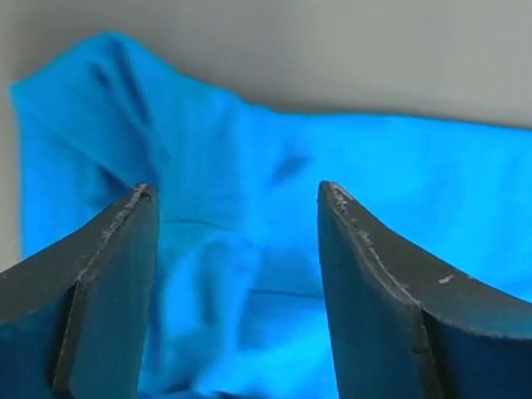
**Looking at the image, how far left or right of the fingertips is the blue t-shirt at <491, 197>?
1) left by 10.7 cm
2) right by 10.7 cm**
2

**how far do I still have to push forward to be even with the blue t-shirt at <491, 197>
1) 9.5 cm
2) 1.4 cm
3) 2.7 cm
4) 5.1 cm**
4

